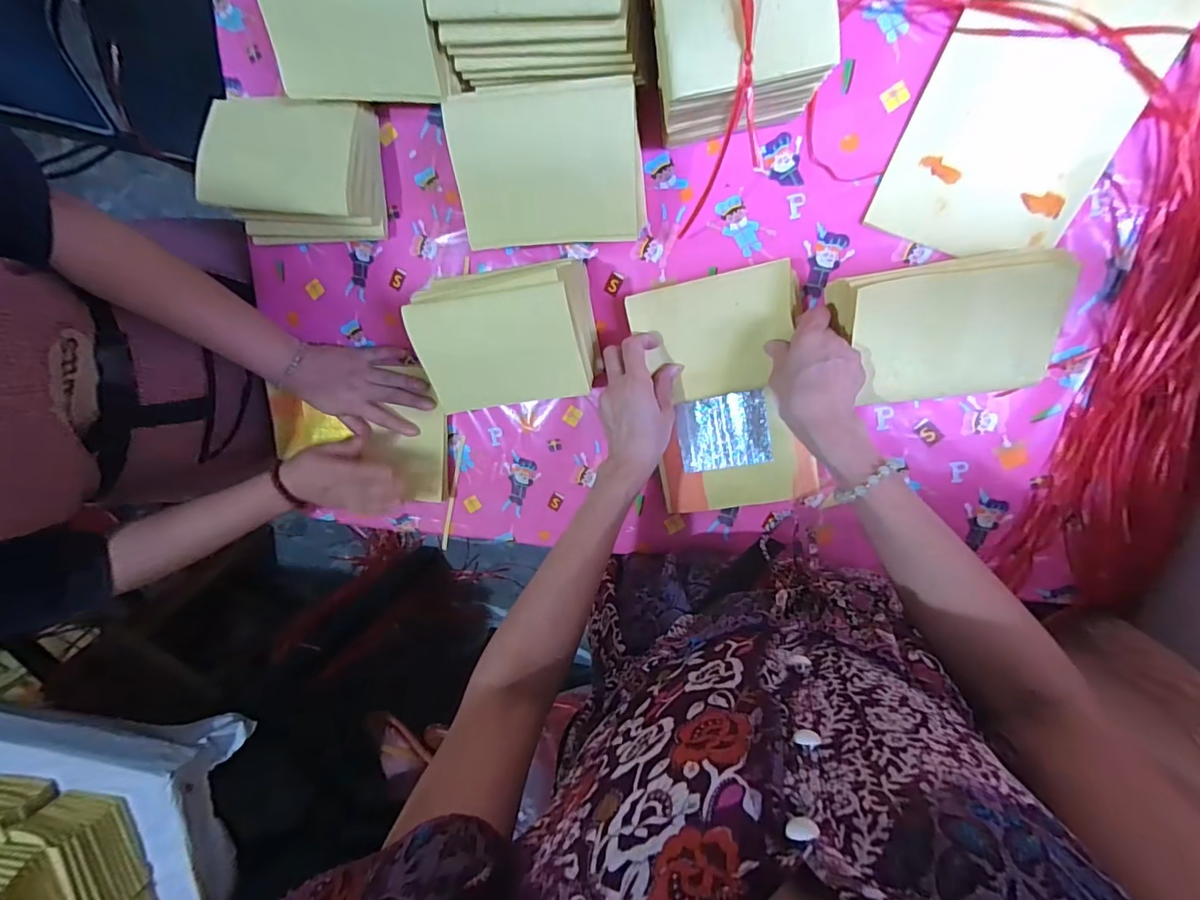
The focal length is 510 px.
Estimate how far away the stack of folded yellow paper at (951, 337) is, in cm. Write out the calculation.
Edges: (824, 302), (1079, 265)
True span: about 22.6 cm
Span in the image = sqrt((1079 - 824)^2 + (302 - 265)^2) = 258 px
Depth = focal length * true span / span in the image = 510 * 22.6 / 258 = 44.7 cm
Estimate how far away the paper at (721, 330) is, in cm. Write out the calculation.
Edges: (629, 328), (797, 288)
True span: about 17.0 cm
Span in the image = sqrt((797 - 629)^2 + (328 - 288)^2) = 173 px
Depth = focal length * true span / span in the image = 510 * 17.0 / 173 = 50.1 cm
